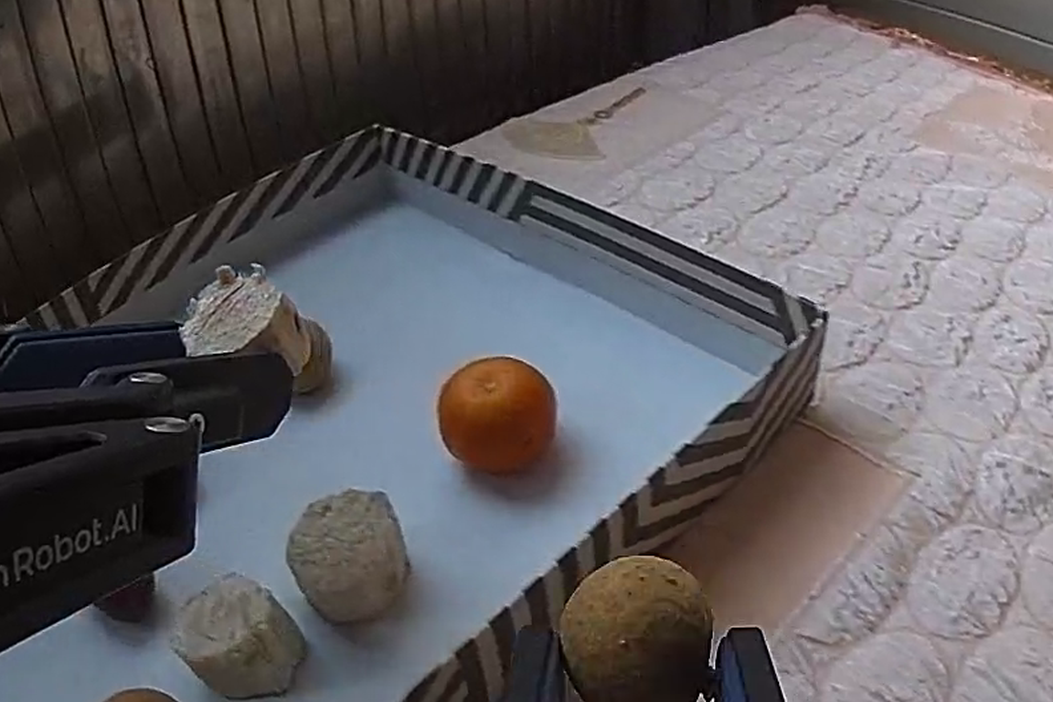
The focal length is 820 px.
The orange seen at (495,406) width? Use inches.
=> 1.3
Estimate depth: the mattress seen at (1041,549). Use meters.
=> 0.221
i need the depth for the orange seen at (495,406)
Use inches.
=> 8.7
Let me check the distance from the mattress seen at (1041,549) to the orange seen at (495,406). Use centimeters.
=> 16.5
